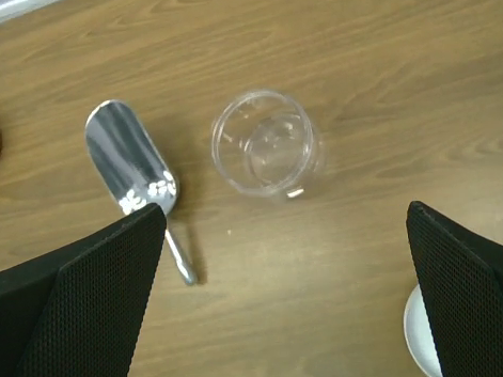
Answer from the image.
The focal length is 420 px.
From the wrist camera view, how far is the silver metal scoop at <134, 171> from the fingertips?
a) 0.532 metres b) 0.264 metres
b
